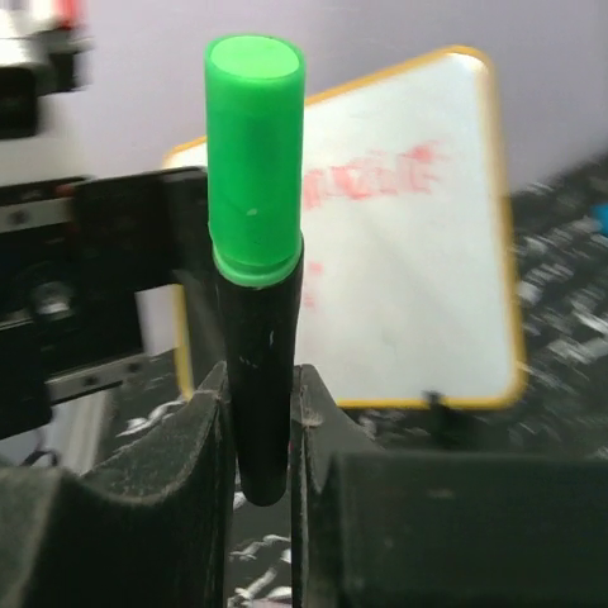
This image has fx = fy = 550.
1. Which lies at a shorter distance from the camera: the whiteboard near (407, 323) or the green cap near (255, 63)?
the green cap
